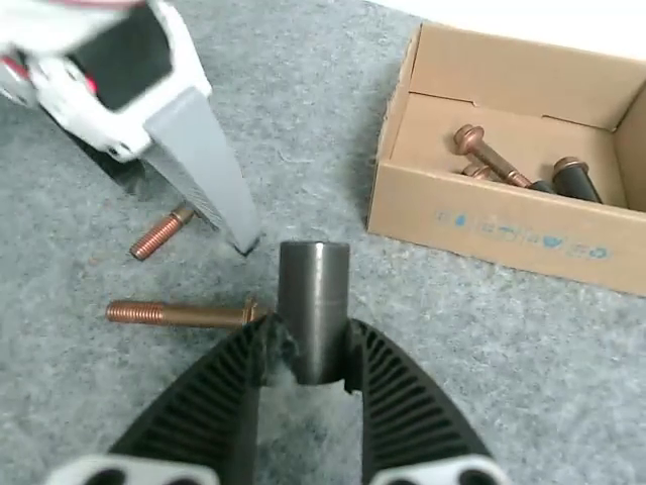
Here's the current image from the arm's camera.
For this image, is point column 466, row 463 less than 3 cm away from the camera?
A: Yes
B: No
B: No
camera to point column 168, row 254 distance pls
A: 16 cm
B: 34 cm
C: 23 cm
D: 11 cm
C: 23 cm
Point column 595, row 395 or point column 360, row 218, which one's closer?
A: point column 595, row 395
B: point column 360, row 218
A: point column 595, row 395
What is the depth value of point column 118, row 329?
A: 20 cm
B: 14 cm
A: 20 cm
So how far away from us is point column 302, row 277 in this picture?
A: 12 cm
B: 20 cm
A: 12 cm
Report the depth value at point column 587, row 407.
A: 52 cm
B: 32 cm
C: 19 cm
C: 19 cm
